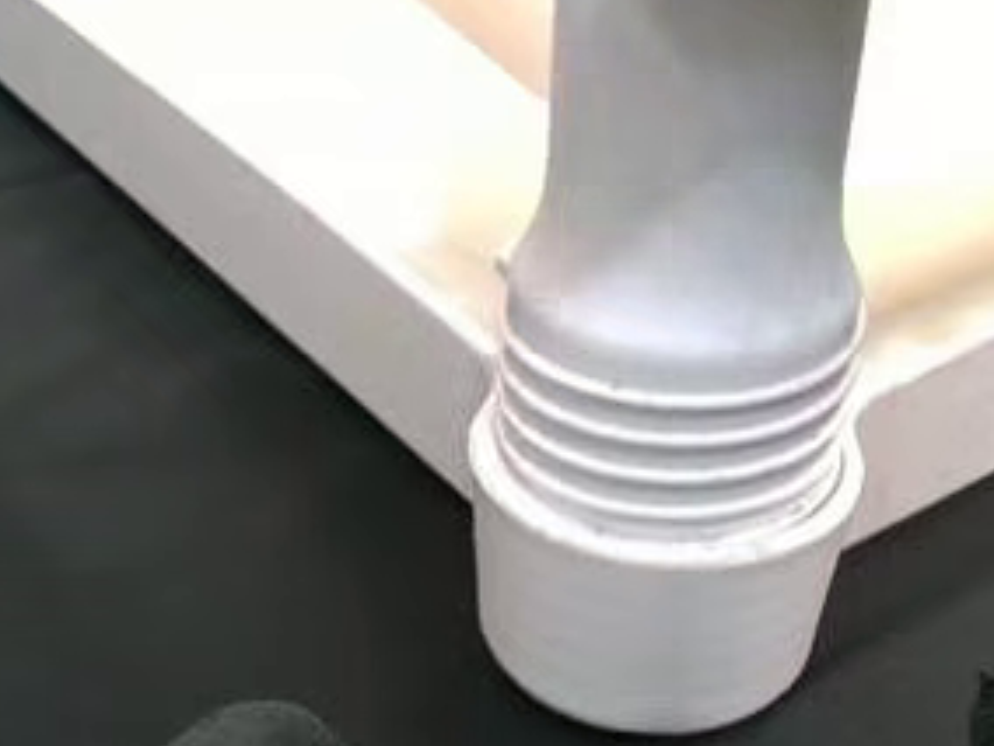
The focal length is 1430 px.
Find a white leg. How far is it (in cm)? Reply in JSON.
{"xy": [666, 429], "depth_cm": 16.8}
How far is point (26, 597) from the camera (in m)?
0.21
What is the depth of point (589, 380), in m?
0.17
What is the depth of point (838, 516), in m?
0.18
